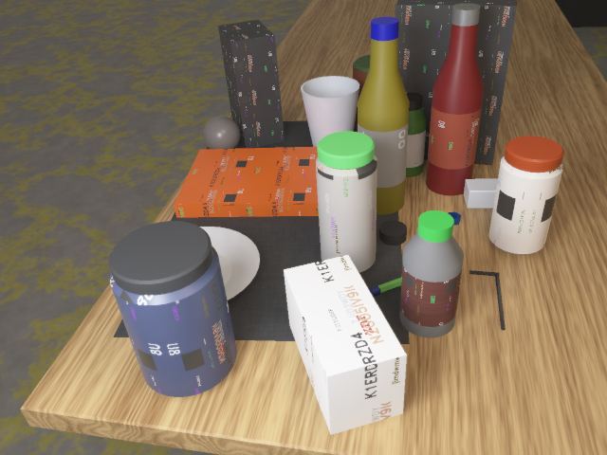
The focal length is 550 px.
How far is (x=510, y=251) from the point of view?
2.017 feet

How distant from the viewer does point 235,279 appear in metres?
0.60

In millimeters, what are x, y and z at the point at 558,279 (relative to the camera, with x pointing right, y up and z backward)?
(269, -55, -584)

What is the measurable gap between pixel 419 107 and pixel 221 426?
469mm

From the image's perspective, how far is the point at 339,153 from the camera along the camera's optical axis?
0.53 metres

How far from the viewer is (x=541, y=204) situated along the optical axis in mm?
574

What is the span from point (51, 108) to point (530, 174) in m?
2.60

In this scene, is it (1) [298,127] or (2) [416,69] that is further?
(1) [298,127]

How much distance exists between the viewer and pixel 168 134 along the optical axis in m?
2.35

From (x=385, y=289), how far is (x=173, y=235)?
23.6 centimetres

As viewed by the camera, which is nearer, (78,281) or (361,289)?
(361,289)

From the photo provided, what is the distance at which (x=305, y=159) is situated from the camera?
0.79m

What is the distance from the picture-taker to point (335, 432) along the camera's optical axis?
450 millimetres

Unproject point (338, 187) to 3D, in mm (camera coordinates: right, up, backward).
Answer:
(34, 39, -540)

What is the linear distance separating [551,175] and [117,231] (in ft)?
4.88

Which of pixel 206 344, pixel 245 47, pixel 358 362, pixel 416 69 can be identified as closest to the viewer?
pixel 358 362

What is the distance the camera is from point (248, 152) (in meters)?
0.82
